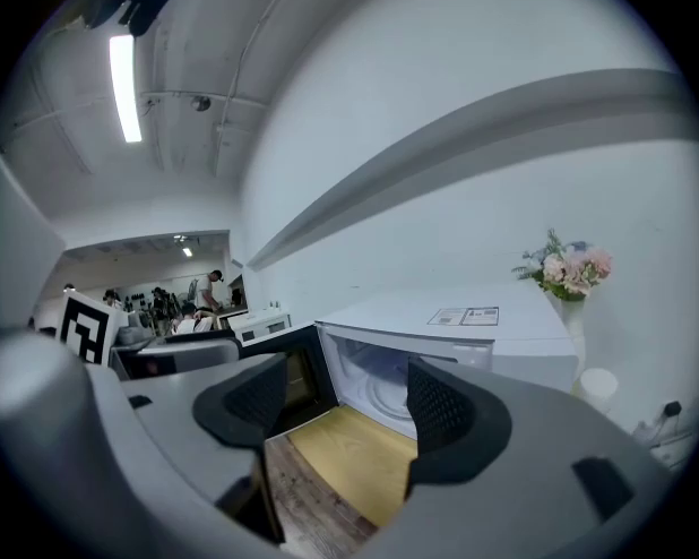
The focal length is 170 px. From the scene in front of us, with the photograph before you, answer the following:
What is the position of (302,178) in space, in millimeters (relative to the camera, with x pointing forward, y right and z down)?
(915, -281, -609)

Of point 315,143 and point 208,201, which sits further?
point 208,201

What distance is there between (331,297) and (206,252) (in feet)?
18.479

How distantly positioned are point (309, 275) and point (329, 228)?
44.3cm

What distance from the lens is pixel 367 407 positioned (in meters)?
0.327

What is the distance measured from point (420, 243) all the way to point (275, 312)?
1.680 metres

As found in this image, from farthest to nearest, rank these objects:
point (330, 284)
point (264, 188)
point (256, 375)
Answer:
point (264, 188)
point (330, 284)
point (256, 375)

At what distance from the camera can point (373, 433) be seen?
292 millimetres

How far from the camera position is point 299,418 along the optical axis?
0.335 m

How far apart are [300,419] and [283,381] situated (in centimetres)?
38.6

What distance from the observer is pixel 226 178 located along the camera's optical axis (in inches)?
90.62

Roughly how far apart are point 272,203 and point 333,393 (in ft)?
4.836

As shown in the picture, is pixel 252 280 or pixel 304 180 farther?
pixel 252 280

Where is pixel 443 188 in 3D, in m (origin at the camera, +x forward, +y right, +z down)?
(0.531, 0.345, -0.329)

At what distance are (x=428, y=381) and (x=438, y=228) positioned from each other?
2.084ft

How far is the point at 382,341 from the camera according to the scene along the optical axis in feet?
0.841

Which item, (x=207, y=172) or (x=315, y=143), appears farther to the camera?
(x=207, y=172)

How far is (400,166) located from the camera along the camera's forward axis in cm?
61.6

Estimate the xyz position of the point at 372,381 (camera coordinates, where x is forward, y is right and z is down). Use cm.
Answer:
(41.3, 6.2, 27.1)

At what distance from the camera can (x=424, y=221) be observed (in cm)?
61.2

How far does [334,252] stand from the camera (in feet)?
3.425

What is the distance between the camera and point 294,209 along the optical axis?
3.378 feet

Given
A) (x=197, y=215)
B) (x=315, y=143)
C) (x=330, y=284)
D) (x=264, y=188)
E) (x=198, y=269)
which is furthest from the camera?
(x=198, y=269)
